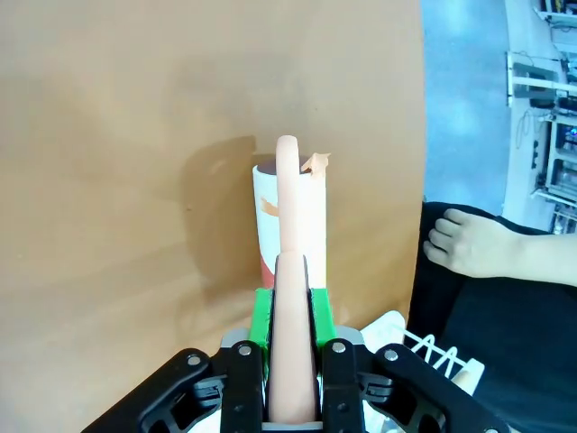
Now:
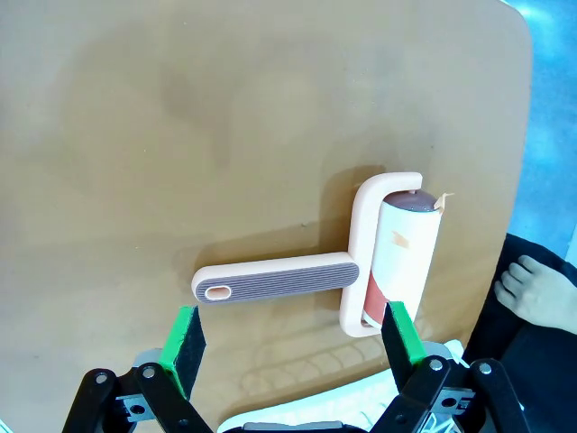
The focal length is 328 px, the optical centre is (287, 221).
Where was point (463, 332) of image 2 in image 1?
[401, 302]
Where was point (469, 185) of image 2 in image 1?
[363, 147]
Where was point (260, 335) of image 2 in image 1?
[169, 337]
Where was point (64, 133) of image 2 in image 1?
out of view
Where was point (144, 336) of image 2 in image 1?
[53, 354]
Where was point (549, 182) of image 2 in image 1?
[471, 150]
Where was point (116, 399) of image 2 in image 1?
on the gripper
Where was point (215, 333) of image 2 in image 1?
[121, 341]
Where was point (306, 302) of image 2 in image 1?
[209, 294]
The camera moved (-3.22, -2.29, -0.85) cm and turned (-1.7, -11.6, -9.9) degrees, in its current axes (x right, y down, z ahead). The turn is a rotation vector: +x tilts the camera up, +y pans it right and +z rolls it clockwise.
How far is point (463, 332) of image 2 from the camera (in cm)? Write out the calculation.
Same point in image 1: (401, 302)
Lens distortion: too large to triangulate
Depth ~ 36.8 cm
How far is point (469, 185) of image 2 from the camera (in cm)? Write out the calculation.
Same point in image 1: (363, 147)
Lens distortion: too large to triangulate
Depth ~ 26.1 cm
